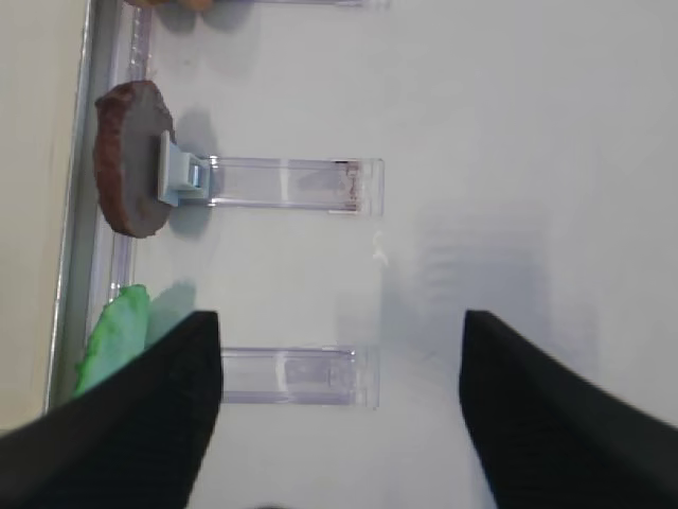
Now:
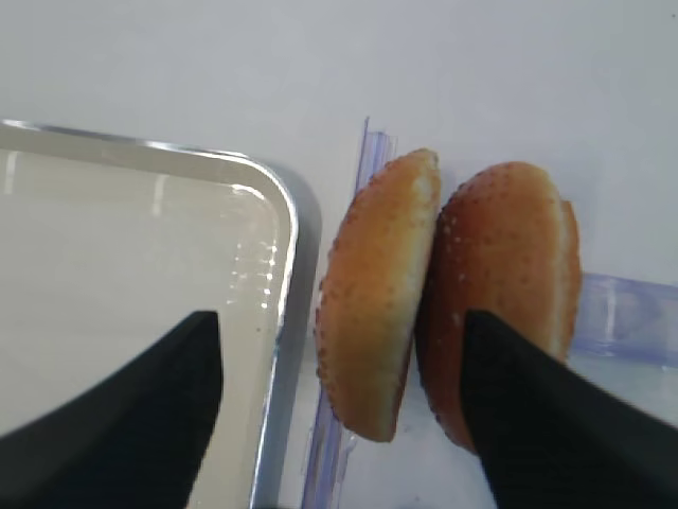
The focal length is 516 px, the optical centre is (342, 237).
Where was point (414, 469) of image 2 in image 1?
[192, 84]
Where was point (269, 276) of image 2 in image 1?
out of view
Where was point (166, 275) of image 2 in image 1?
out of view
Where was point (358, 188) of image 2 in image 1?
out of view
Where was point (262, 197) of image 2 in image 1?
out of view
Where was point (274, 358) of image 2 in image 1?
[88, 7]
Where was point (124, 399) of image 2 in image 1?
on the gripper
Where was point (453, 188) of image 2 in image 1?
out of view
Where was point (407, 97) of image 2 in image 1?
out of view
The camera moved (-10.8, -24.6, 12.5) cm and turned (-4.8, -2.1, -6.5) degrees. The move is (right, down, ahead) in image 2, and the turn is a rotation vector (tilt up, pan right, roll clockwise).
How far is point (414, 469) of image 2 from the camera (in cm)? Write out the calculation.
In image 1: (192, 84)
Lens distortion: small
Corrected for the turn = (192, 84) rotated by (4.8, 2.1, 6.5) degrees = (229, 22)
Parallax in y = 22 - 469 = -447 px
Pixels from centre = 22 - 237 = -215 px
Depth = (focal length * move down - pixels from centre * move ahead) / parallax = (516 * (-24.6) - (-215) * 12.5) / (-447) = (-12693.6 - (-2687.5)) / (-447) = -10006.1 / (-447) = 22.4 cm
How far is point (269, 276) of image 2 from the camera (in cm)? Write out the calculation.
In image 1: out of view, so can't triangulate
Estimated depth ~ 22.7 cm
